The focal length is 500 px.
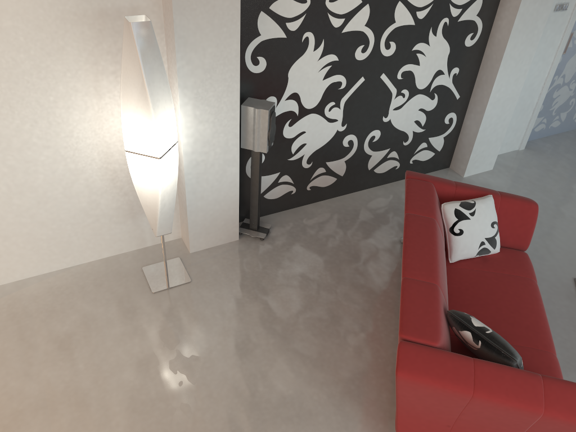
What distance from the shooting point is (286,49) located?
11.2 feet

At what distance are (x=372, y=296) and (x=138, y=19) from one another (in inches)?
90.8

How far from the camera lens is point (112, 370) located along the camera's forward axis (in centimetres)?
292

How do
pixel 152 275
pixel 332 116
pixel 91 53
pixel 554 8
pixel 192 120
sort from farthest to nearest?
pixel 554 8 → pixel 332 116 → pixel 152 275 → pixel 192 120 → pixel 91 53

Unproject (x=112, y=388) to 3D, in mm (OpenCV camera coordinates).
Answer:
(-993, 981, 2828)

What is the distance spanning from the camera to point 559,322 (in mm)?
3459

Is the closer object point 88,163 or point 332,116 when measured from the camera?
point 88,163

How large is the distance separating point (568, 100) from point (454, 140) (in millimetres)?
1741

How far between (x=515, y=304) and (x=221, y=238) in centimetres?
209

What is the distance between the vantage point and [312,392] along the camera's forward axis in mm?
2890

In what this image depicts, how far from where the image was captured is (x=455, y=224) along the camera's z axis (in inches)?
128

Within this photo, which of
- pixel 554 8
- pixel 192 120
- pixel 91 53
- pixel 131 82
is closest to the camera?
pixel 131 82

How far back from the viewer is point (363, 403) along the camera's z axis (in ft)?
9.38

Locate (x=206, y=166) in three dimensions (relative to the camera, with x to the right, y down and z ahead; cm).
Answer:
(-55, -34, 340)

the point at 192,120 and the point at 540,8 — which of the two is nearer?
the point at 192,120

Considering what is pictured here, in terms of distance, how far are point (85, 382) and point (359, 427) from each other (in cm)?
156

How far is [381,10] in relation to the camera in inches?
142

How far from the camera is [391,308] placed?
346cm

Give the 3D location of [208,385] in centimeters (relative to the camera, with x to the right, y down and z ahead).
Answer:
(-46, 98, 289)

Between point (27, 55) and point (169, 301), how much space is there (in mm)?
1708

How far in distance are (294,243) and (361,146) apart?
1057 millimetres

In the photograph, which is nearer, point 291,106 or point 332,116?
point 291,106

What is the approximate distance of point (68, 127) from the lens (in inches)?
119
